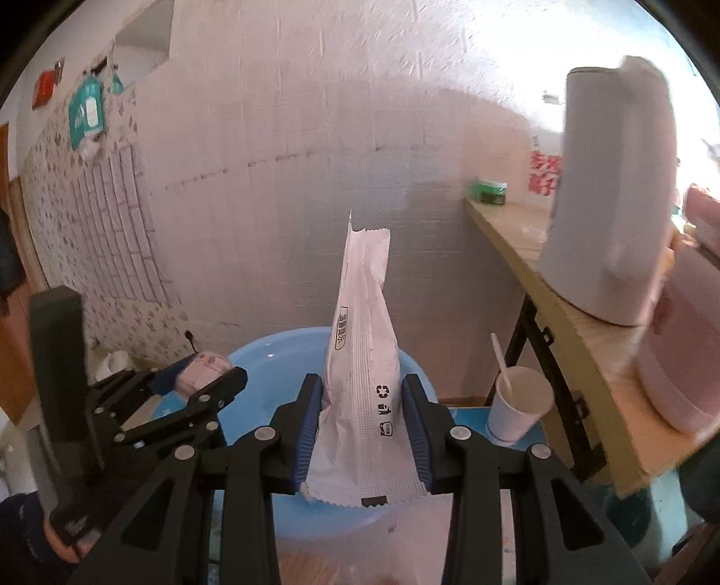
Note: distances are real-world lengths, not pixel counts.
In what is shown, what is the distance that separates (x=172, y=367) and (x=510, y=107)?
689 mm

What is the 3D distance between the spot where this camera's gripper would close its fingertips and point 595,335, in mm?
185

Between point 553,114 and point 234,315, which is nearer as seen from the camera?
point 553,114

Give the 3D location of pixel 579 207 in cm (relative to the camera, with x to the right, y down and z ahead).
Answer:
(18.1, -8.4, 16.3)

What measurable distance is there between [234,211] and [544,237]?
66.8 centimetres

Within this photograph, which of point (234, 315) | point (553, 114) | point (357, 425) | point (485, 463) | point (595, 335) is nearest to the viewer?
point (485, 463)

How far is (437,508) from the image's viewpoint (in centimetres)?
22.6

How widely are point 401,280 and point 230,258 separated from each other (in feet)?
1.53

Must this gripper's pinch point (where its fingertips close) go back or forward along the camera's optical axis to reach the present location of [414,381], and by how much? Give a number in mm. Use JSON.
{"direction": "back", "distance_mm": 20}

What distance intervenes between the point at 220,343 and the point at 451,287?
30.93 inches

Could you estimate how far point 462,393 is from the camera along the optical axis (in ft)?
2.85

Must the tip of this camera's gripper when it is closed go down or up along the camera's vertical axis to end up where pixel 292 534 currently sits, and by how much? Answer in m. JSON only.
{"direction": "down", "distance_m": 0.121}

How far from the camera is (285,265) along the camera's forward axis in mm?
684

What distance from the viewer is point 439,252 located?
2.007ft

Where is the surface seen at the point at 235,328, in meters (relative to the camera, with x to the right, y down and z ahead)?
(-0.416, 0.065, 0.842)

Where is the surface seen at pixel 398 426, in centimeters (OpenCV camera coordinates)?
(1.6, 5.0, 10.9)

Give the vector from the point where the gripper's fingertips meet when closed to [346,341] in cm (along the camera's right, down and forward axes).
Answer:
(-0.8, -2.1, 0.2)

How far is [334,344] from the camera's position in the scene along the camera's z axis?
133 mm

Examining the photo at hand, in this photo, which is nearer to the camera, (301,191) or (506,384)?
(506,384)

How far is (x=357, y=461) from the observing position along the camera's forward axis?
0.319 ft

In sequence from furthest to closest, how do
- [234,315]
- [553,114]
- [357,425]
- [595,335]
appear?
[234,315], [553,114], [595,335], [357,425]

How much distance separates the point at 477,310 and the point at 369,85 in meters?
0.60

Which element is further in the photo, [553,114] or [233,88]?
[233,88]

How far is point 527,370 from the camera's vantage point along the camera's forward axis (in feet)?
0.92

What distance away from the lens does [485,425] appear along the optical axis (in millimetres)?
309

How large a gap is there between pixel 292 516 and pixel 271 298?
614mm

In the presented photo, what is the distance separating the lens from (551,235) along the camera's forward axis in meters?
0.21
